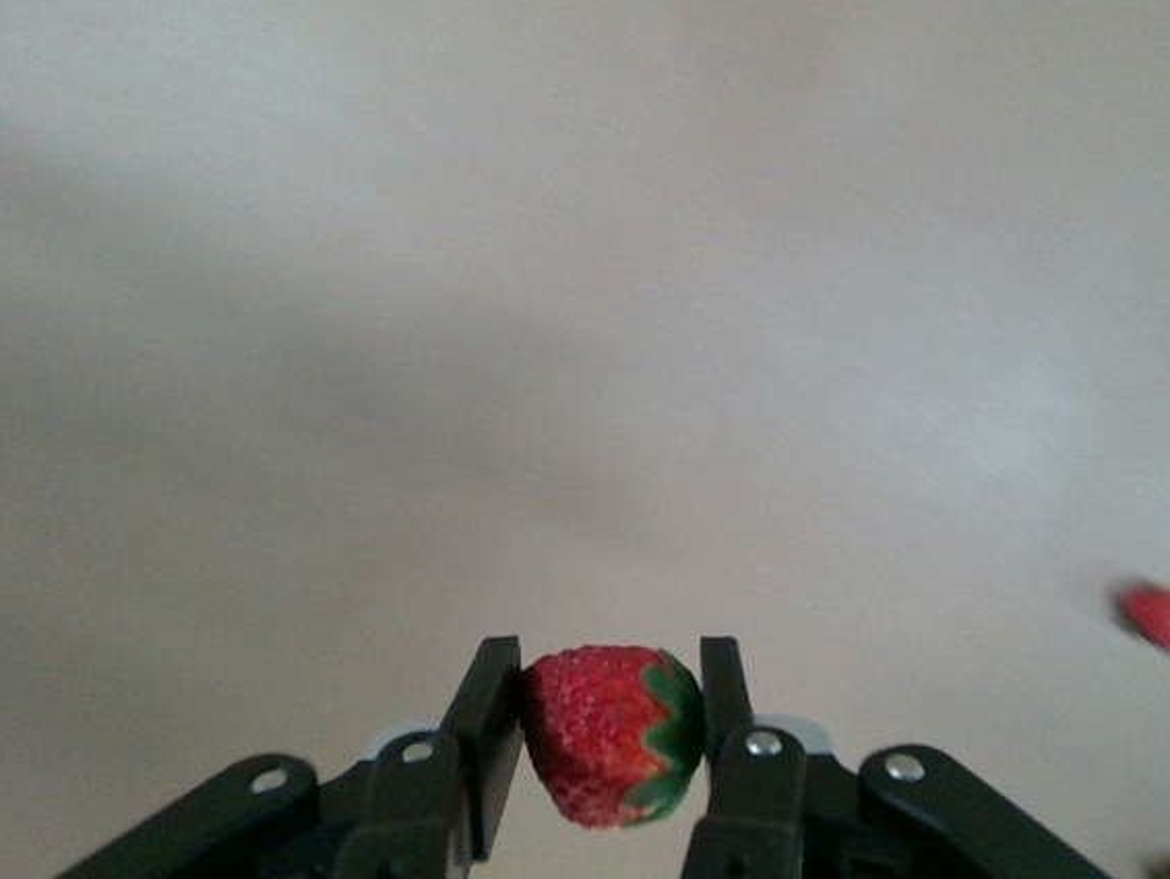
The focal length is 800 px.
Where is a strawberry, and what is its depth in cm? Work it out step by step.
Pixel: (608, 712)
Edges: (612, 646), (612, 826)
Size in pixels = 826 - 646 = 180 px
Physical size ≈ 2.9 cm
Distance = focal length * physical size / size in pixels = 800 * 2.9 / 180 = 12.9 cm
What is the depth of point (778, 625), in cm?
41.5
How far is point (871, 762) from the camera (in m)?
0.111
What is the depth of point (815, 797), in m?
0.110
